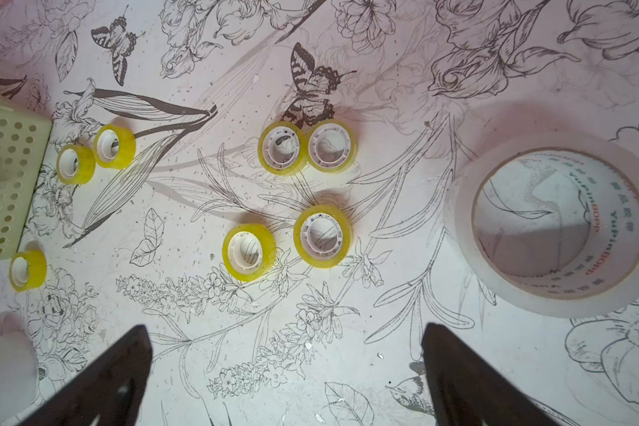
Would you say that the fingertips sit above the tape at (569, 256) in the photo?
no
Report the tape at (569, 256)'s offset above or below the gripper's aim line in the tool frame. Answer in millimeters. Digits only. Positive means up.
-41
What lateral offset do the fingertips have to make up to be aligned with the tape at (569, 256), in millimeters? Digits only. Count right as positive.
191
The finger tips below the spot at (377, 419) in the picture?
no
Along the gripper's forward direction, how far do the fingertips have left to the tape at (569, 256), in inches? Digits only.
3.6
